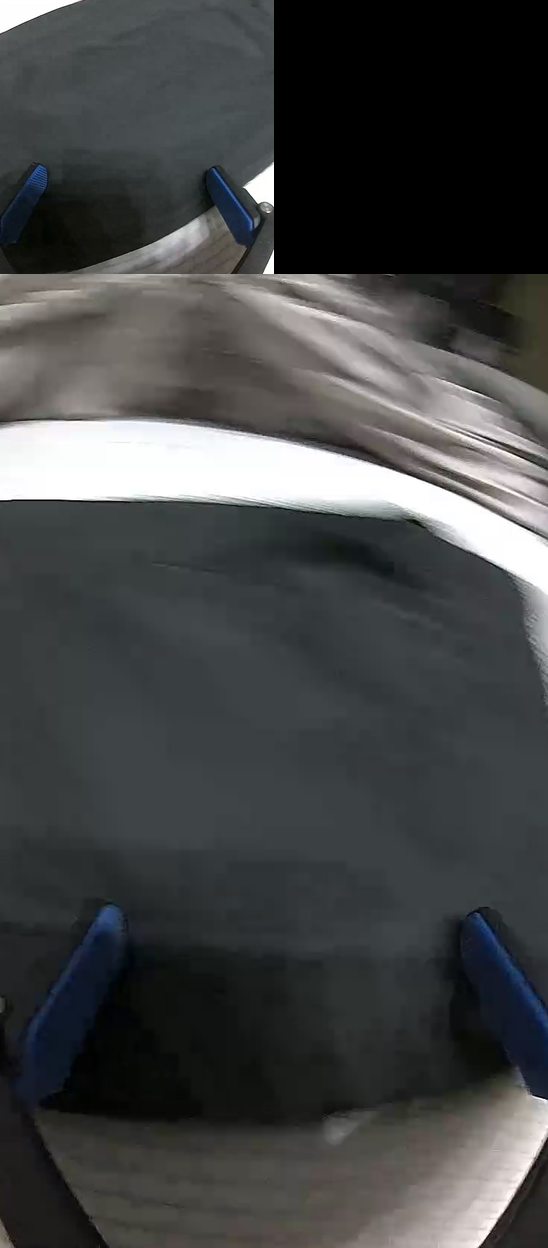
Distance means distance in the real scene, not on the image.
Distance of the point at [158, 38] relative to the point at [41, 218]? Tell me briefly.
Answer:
About 7.4 inches.
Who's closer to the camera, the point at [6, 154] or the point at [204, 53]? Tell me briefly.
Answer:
Should be the point at [6, 154].
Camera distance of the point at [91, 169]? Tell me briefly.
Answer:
It's roughly 4.9 inches from the lens.
